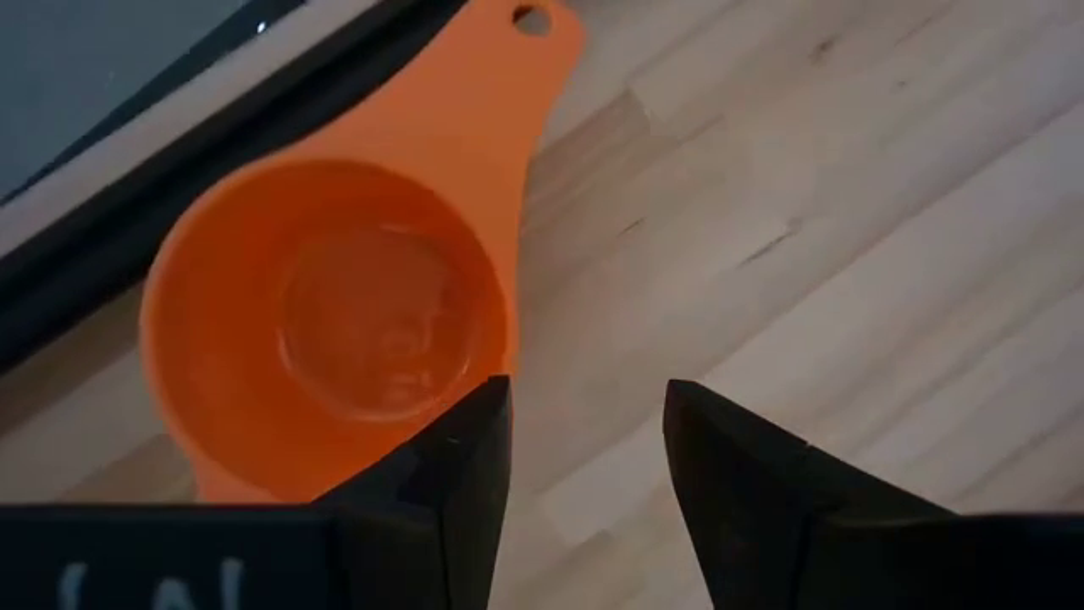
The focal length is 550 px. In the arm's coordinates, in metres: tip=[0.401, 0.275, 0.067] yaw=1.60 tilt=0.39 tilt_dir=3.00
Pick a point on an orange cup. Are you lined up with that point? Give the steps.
Orange cup: pixel (331, 331)
Going straight down, the gripper lands at: (561, 376)
Error right in the image ≈ -0.073 m
Error up in the image ≈ 0.015 m
Image right, in the arm's axes = (cos(yaw), sin(yaw)) = (cos(1.60), sin(1.60)) = (-0.029, 1.000)
Image up, in the arm's axes = (-sin(yaw), cos(yaw)) = (-1.000, -0.029)
Move = error right × image right + error up × image up = -0.073 × (-0.029, 1.000) + 0.015 × (-1.000, -0.029) = (-0.013, -0.073) m
Goal = tip + move = (0.401, 0.275) + (-0.013, -0.073) = (0.388, 0.202) m
Distance to move = √((-0.013)² + (-0.073)²) = 0.074 m
Lined up (within 0.02 m)? 0.074 ≥ 0.02, so no
